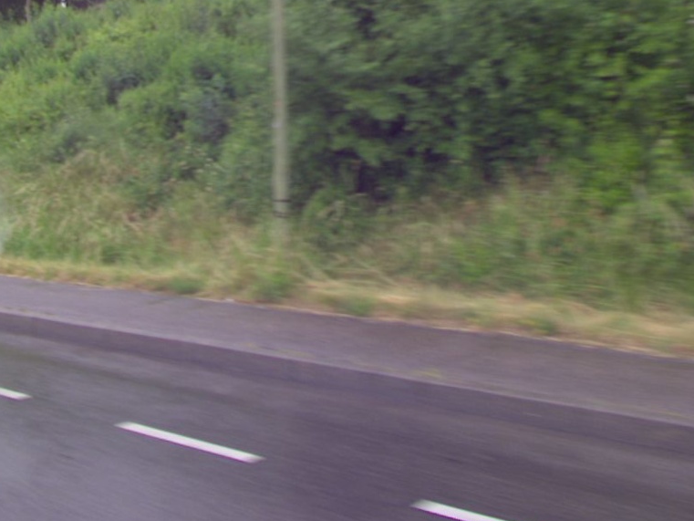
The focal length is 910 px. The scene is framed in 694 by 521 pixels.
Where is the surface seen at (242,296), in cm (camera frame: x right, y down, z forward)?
(-106, 34, 908)

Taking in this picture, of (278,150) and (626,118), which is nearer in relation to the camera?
(626,118)

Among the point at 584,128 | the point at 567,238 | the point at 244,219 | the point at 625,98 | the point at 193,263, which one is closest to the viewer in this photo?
the point at 567,238

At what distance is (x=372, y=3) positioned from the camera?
10992 millimetres

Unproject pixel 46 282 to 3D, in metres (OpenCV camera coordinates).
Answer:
(-3.55, 0.27, 10.49)

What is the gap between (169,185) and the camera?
13.7 meters

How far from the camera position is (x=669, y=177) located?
8.51 metres

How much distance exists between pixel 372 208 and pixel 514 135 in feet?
5.96

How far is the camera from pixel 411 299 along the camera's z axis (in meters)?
8.43

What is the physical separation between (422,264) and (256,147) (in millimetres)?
3837

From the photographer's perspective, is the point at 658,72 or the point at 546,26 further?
the point at 546,26

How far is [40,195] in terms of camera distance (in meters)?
14.1

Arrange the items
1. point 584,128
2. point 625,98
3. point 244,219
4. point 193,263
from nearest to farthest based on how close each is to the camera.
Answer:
point 584,128
point 625,98
point 193,263
point 244,219

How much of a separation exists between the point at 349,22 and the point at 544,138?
8.05 feet

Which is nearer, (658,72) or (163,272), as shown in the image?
(658,72)

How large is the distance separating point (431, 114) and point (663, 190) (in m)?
2.59

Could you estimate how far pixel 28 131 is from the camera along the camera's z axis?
17.0 meters

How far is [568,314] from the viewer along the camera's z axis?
25.3 ft

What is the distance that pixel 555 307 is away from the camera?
797 centimetres

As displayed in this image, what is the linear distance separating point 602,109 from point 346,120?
2.61m

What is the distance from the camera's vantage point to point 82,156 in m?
14.5

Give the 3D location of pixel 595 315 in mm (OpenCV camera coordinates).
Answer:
(2057, 427, 8148)

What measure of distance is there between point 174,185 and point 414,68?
4.86 m
